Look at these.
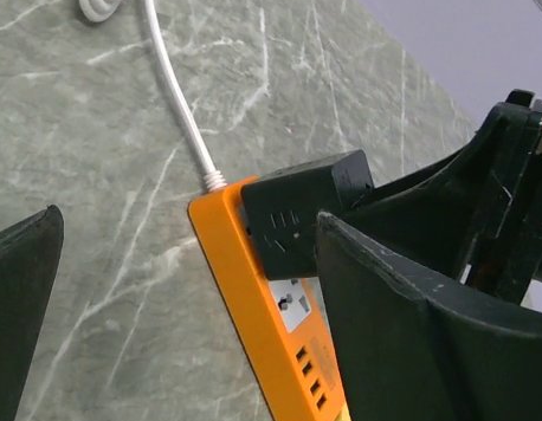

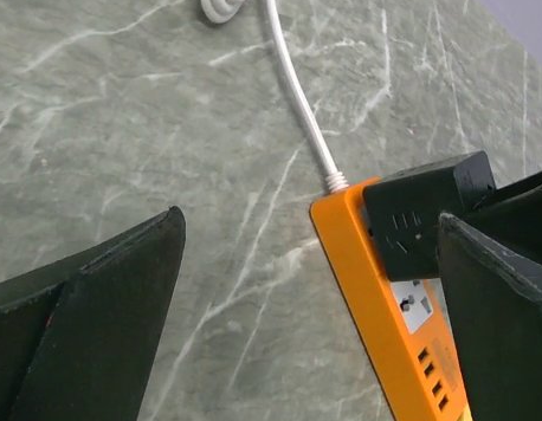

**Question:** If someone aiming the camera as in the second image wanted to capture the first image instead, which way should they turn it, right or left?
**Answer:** Right

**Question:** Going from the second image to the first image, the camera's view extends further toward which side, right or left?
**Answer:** Right

